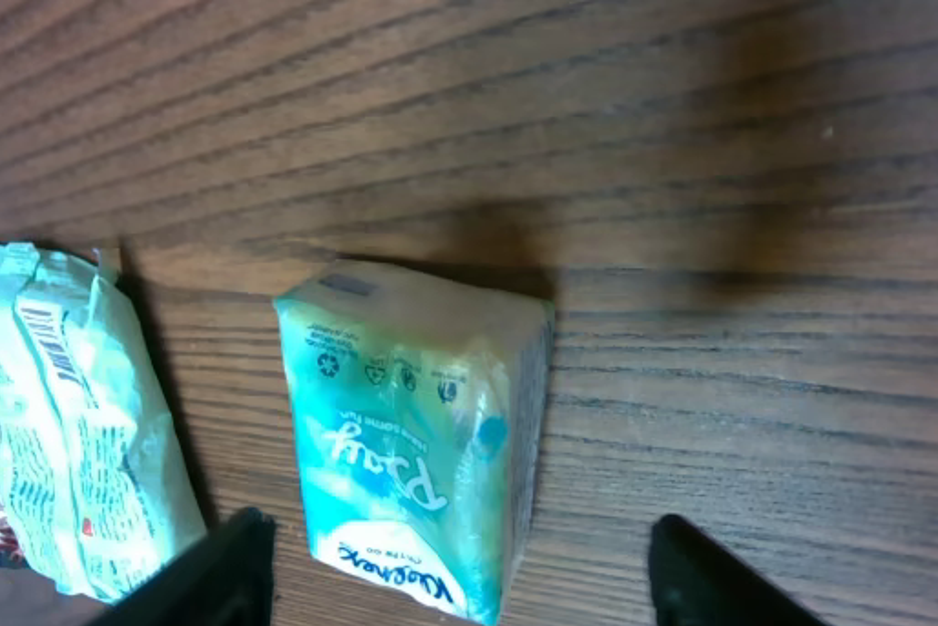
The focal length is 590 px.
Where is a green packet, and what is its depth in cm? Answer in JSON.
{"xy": [415, 349], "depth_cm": 10.3}
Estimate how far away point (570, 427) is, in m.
0.135
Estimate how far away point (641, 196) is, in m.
0.107
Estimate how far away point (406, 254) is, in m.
0.129
